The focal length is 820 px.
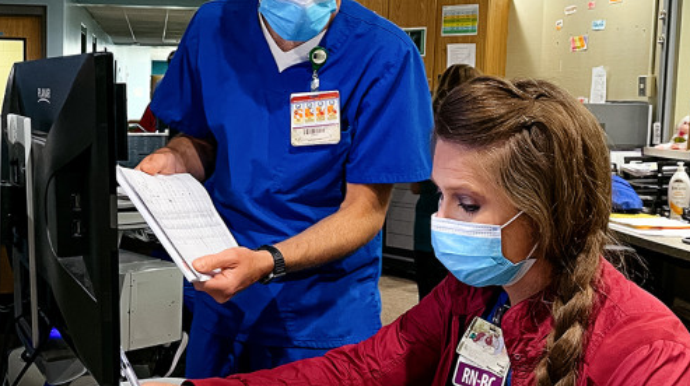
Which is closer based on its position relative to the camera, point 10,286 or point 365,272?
point 10,286

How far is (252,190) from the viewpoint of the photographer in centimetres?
139

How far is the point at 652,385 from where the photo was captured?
951 mm

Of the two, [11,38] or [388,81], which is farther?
[11,38]

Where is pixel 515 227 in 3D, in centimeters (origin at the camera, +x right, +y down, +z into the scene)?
(22, 4, 111)

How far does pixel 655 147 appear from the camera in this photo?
14.4ft

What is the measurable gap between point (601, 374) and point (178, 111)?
2.86 feet

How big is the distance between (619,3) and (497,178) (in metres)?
4.73

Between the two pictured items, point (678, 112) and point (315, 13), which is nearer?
point (315, 13)

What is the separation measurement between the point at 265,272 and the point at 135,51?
1705 centimetres

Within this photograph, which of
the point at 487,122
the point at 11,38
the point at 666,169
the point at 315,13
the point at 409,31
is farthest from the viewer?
the point at 11,38

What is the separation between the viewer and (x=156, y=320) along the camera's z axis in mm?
2912

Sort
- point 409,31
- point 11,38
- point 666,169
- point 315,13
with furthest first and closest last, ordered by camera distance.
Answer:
1. point 11,38
2. point 409,31
3. point 666,169
4. point 315,13

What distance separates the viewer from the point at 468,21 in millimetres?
6539

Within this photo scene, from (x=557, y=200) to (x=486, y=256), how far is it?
119 millimetres

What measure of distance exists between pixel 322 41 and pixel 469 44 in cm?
531

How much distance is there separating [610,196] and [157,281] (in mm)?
2050

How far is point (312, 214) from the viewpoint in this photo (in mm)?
1396

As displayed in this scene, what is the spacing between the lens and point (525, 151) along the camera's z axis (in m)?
1.07

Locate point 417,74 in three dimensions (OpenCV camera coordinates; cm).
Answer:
(13, -21, 145)

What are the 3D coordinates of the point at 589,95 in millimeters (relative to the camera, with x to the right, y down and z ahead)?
(1670, -669, 5764)

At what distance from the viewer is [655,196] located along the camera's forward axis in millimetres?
4125

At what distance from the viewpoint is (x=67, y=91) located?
0.82 m
